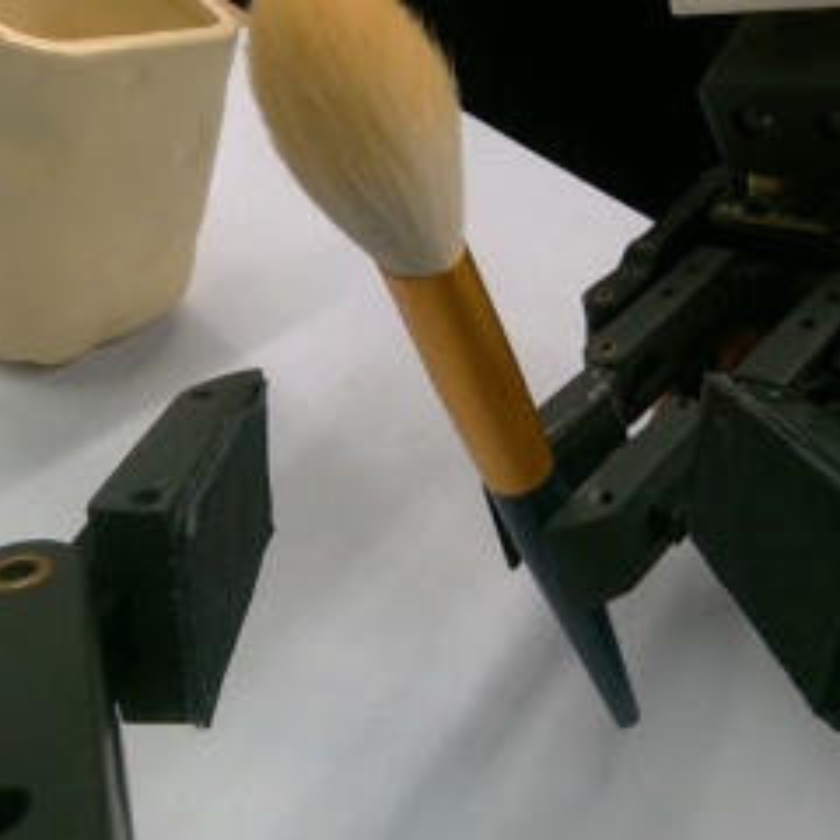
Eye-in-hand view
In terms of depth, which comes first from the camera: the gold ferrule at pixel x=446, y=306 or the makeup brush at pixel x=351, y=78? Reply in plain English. The makeup brush is in front.
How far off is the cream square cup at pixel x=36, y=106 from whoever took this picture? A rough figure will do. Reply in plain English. The depth is 187 millimeters.
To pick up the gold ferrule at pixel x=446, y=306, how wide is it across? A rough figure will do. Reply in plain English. I'd say 12 millimeters.
